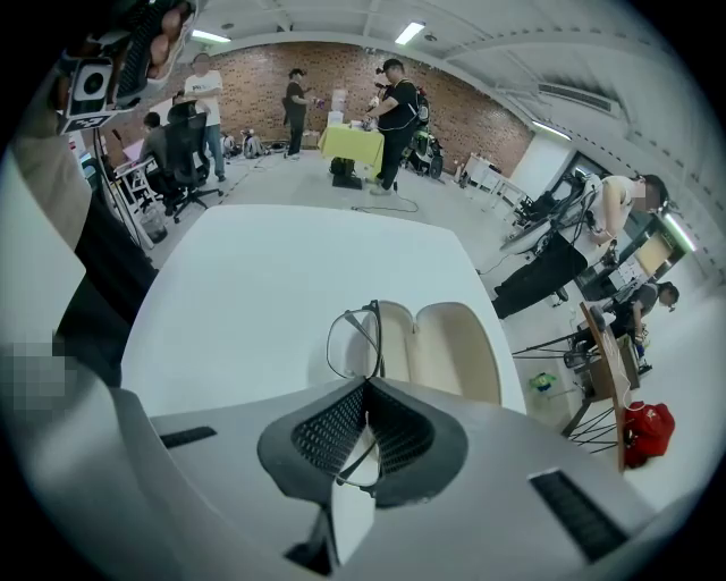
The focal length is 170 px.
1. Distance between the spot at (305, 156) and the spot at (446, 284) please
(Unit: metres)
3.822
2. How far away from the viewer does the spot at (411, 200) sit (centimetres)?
228.8
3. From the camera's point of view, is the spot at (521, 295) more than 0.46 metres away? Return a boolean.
True
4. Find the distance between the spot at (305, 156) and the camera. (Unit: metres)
2.690
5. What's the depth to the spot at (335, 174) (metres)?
2.241
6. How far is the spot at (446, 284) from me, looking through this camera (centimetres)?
29.8
